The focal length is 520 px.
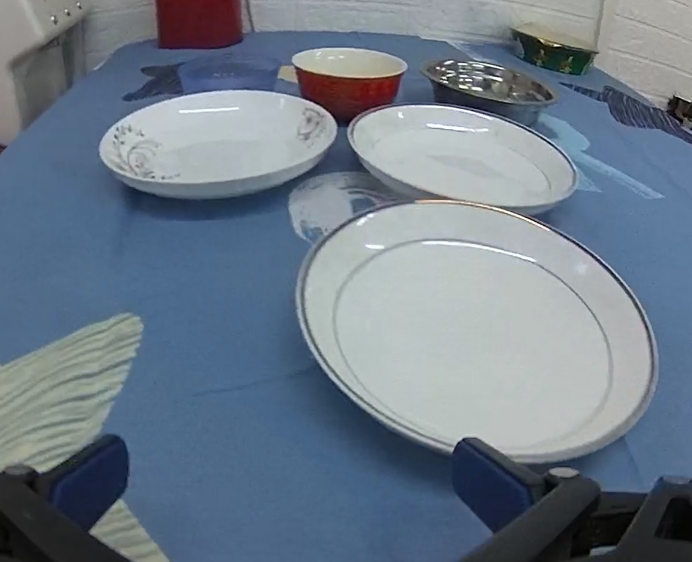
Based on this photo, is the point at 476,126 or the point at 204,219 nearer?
the point at 204,219

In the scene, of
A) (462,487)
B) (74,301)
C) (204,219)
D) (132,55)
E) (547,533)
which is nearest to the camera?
(547,533)

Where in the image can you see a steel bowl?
(491,87)

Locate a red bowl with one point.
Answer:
(350, 77)

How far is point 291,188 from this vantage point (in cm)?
36.6

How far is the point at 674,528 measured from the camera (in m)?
0.08

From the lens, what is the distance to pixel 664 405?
22.8cm

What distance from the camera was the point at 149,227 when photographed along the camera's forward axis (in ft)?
1.04

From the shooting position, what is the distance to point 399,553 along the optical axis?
0.550 feet

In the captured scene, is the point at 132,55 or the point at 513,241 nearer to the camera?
the point at 513,241

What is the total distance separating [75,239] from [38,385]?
12.4 centimetres

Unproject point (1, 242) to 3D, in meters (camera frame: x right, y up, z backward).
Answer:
(-0.233, 0.030, -0.298)

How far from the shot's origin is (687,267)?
0.33 m

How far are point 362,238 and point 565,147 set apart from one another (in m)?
0.31

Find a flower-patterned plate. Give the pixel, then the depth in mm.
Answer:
[219, 141], 416 mm

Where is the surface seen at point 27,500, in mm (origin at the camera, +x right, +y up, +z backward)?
(-55, -38, -72)

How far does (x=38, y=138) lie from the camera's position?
0.44 metres

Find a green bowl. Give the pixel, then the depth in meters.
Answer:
(552, 50), 0.737 meters

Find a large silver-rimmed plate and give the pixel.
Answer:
(475,324)

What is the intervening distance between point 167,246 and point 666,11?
1.09 meters

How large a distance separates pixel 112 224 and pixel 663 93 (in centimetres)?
113.6

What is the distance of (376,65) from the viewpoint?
0.49 meters
